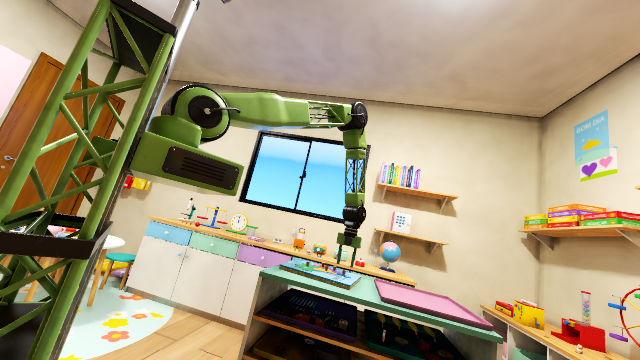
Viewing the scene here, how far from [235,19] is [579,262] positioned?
11.916 feet

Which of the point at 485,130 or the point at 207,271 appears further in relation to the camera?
the point at 485,130

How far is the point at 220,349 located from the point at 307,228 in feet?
4.440

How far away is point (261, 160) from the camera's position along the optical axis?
310.0 cm

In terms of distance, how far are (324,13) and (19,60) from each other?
2.747 metres

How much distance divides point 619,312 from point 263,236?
9.644ft

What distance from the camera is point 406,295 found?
101.7 cm

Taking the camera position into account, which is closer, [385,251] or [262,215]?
[385,251]

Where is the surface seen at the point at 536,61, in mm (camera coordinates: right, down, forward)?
(1801, -986, 1929)

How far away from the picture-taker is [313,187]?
111.41 inches

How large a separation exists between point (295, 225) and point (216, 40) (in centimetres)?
222.4

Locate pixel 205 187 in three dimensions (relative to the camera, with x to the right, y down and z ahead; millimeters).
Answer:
(-254, 17, 514)

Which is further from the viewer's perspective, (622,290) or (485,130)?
(485,130)

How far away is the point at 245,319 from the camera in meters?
1.987

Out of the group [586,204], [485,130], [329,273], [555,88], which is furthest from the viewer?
[485,130]

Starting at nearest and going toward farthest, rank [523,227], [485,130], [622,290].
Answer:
[622,290] < [523,227] < [485,130]

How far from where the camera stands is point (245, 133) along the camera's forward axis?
3.152 m

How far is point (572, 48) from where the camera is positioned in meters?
1.758

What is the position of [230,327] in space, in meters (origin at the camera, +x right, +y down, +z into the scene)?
(-0.779, 1.284, 2.019)

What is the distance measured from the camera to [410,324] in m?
1.064

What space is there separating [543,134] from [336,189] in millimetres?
2337

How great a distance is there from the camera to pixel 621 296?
5.065 ft

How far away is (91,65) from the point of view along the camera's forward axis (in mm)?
2945
